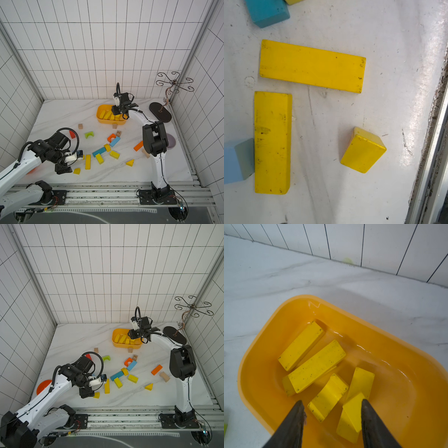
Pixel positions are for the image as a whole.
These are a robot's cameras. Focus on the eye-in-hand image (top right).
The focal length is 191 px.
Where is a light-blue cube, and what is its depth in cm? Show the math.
Position in the image: (227, 163)
Endpoints: (226, 142), (234, 182)
Span in the image = sqrt((234 - 226)^2 + (182 - 142)^2) = 41 px
Physical span: about 3.2 cm
Depth = focal length * physical span / span in the image = 191 * 3.2 / 41 = 14.9 cm
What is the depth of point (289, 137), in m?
0.179
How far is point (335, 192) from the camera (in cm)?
19.8
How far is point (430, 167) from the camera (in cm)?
20.3
